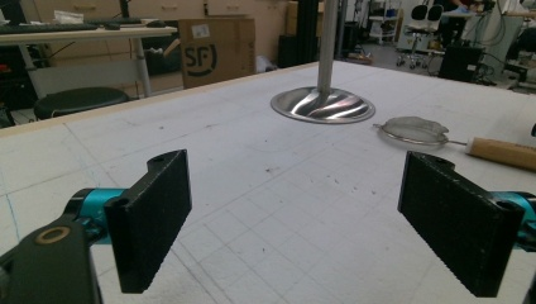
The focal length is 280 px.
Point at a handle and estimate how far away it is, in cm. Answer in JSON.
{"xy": [508, 153], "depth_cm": 25.9}
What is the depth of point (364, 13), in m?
4.184
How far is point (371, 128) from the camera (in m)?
0.333
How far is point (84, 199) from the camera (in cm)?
7.4
